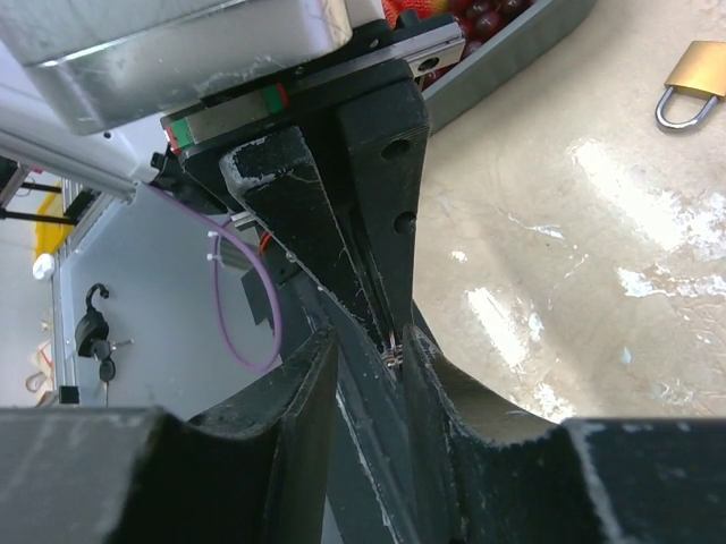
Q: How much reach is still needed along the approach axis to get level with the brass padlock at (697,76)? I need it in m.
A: around 0.199 m
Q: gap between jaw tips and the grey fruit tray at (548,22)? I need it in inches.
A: around 11.6 in
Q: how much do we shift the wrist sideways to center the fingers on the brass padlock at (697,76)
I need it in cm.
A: 20.9 cm right
